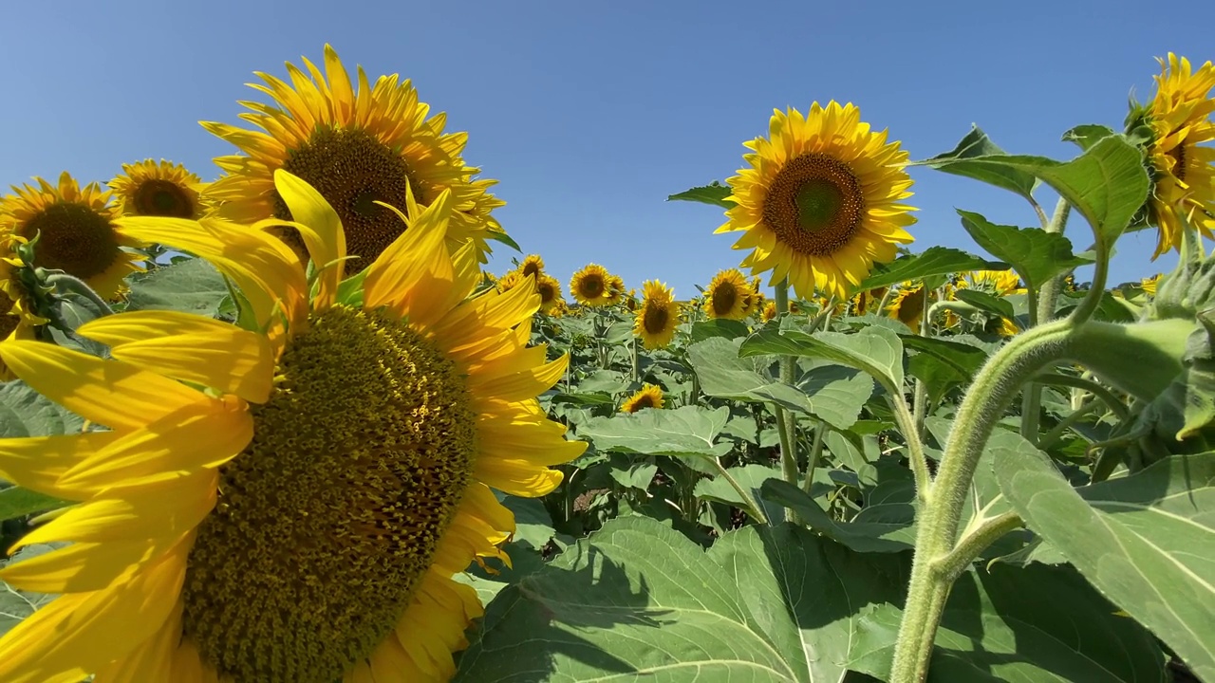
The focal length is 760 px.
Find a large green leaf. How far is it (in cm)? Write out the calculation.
Position in the image: (682, 609)
Edges: (481, 631), (901, 587)
Size in pixels = sqrt((901 - 481)^2 + (631 - 587)^2) = 422 px
True size: about 21.1 cm
Depth = focal length * true size / size in pixels = 760 * 21.1 / 422 = 38.0 cm
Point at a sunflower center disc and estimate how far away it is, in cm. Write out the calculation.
Position in the image: (354, 189)
Edges: (316, 130), (387, 246)
Size in pixels = sqrt((387 - 316)^2 + (246 - 130)^2) = 136 px
True size: about 10.3 cm
Depth = focal length * true size / size in pixels = 760 * 10.3 / 136 = 57.6 cm
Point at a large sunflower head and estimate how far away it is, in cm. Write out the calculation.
Position in the image: (351, 159)
Edges: (203, 125), (502, 203)
Size in pixels = sqrt((502 - 203)^2 + (203 - 125)^2) = 309 px
True size: about 23.4 cm
Depth = focal length * true size / size in pixels = 760 * 23.4 / 309 = 57.6 cm
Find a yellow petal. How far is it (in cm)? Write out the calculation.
Position in the image: (135, 510)
Edges: (13, 547), (215, 491)
Size in pixels = sqrt((215 - 13)^2 + (547 - 491)^2) = 210 px
True size: about 6.9 cm
Depth = focal length * true size / size in pixels = 760 * 6.9 / 210 = 25.0 cm
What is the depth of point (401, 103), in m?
0.589
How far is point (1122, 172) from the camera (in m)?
0.306
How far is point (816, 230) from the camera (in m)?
0.821
